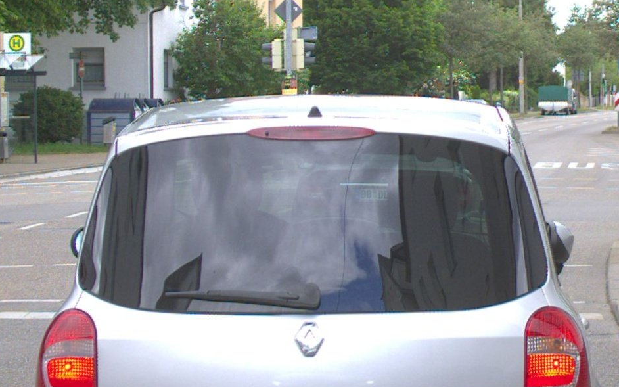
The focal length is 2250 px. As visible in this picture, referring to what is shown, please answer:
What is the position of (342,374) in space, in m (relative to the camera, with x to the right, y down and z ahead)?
(0.09, 0.47, 5.84)

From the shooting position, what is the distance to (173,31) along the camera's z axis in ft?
260

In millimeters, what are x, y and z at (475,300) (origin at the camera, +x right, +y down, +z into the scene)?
(433, 278, 5868)

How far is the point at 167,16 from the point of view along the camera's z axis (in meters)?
78.4

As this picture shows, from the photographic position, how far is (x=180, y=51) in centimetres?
7964

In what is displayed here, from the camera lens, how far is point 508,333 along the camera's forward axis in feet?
19.3

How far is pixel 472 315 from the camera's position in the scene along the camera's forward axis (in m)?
5.98

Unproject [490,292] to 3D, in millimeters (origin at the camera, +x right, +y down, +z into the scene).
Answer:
(480, 260, 5964)

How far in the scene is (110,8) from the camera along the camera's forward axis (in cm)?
7870

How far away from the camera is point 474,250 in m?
6.09

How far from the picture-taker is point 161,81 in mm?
78486

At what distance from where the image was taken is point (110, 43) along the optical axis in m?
78.8
